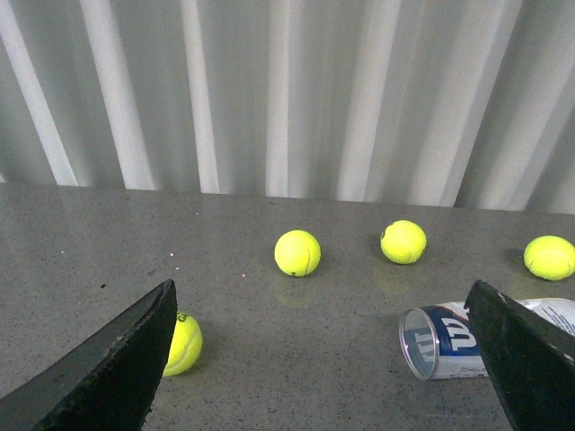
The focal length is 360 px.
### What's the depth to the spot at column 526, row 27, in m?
About 0.581 metres

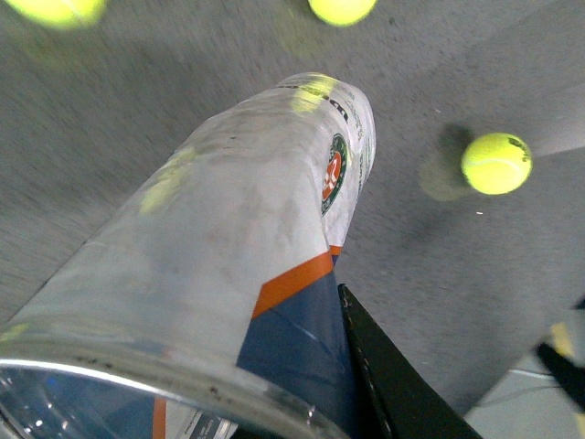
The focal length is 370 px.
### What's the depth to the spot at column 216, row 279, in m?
About 0.066 metres

